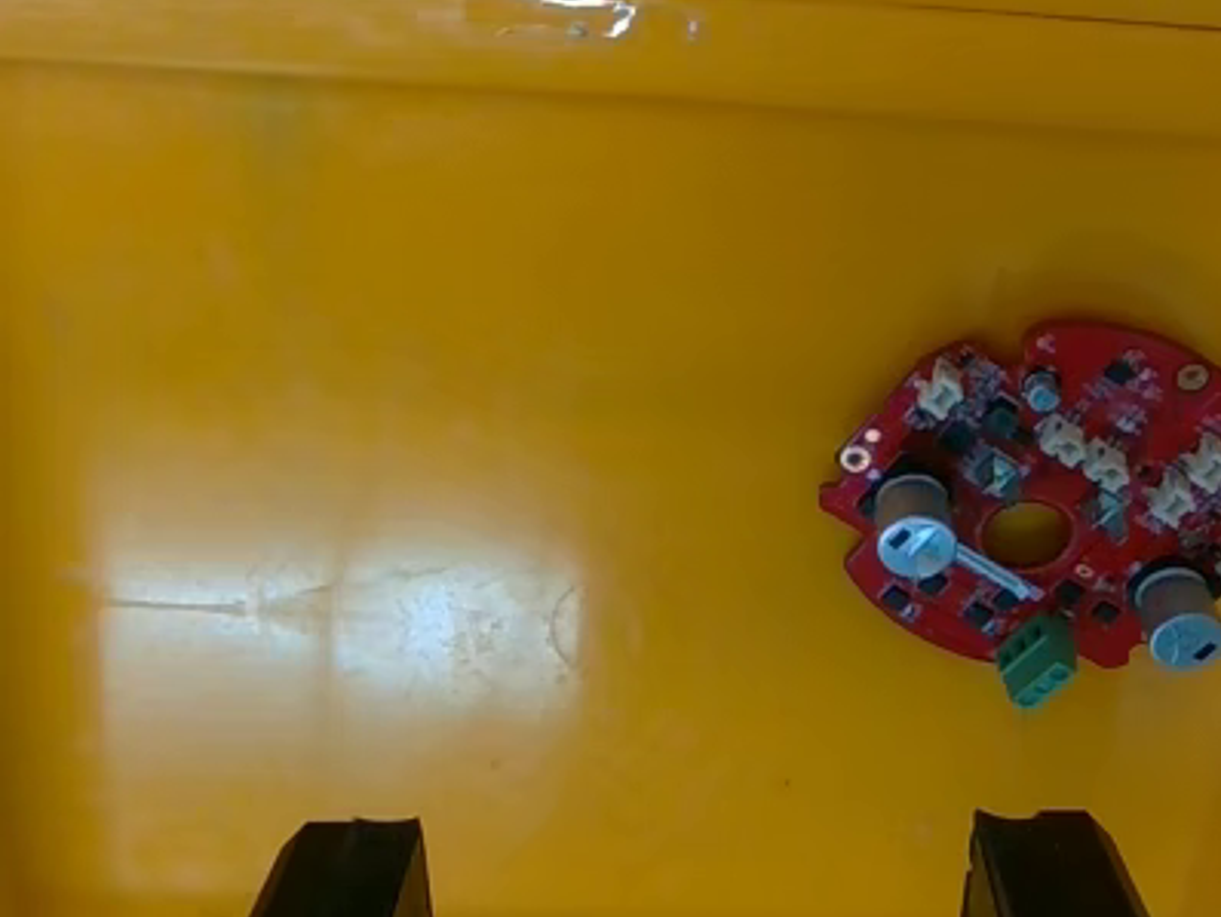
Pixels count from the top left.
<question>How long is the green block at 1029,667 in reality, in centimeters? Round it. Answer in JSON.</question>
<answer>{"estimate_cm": 2}</answer>
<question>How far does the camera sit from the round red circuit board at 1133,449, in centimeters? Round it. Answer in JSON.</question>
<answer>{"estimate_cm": 24}</answer>
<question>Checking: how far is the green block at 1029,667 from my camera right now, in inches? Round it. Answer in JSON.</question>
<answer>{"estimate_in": 10}</answer>
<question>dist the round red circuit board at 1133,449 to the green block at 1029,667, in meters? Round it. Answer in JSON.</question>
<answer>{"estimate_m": 0.06}</answer>
